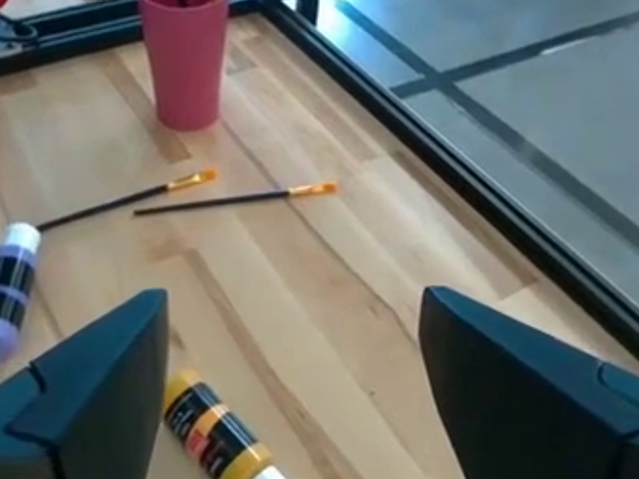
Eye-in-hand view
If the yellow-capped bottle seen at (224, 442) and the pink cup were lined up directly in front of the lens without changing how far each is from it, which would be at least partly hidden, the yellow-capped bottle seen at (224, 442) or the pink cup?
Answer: The pink cup
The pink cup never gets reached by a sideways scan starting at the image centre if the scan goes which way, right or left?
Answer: Right
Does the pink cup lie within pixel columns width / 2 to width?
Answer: No
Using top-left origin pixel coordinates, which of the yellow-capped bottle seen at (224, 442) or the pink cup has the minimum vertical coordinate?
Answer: The pink cup
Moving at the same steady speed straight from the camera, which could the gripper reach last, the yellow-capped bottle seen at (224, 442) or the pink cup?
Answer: The pink cup
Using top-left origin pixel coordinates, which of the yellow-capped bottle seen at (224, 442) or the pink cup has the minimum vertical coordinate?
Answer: The pink cup
